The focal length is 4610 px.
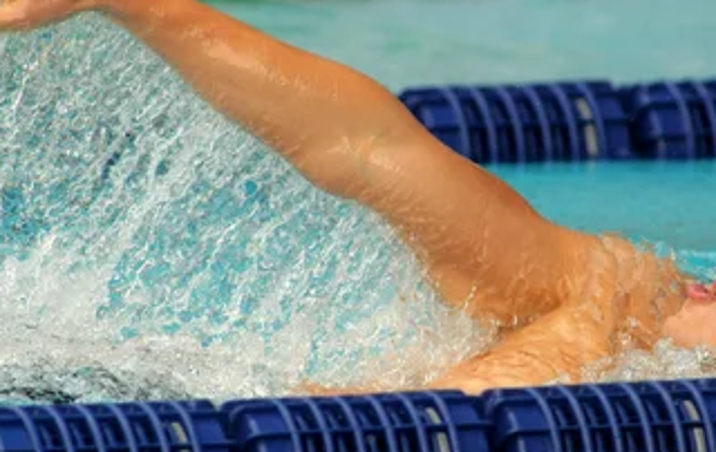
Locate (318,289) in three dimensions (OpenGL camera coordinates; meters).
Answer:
(-0.06, -0.10, -7.08)

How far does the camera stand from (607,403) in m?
6.27

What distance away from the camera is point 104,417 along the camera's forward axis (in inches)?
236

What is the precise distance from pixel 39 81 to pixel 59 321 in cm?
52

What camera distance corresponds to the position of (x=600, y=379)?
257 inches

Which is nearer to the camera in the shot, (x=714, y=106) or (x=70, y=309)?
(x=70, y=309)

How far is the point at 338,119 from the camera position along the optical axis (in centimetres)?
607

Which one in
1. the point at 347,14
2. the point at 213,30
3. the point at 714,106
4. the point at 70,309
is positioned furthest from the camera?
the point at 347,14

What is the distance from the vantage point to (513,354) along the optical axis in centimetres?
651

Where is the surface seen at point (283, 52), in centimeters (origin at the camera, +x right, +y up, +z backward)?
(-10, 23, -604)

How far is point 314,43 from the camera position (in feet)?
38.7

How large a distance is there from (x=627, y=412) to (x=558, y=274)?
0.31 m

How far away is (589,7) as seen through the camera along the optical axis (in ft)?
42.7

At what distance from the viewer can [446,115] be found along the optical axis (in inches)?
394

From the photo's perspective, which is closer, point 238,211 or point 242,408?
point 242,408

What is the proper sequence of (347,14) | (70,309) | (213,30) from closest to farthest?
(213,30), (70,309), (347,14)

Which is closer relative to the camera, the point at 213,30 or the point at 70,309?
the point at 213,30

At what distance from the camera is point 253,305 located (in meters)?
7.56

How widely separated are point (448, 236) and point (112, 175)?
1207 mm

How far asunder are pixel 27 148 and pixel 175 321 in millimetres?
400

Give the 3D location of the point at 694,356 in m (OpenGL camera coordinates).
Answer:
(0.48, -0.19, -6.54)

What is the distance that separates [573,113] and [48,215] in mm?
2808

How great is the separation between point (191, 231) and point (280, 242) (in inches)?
13.0
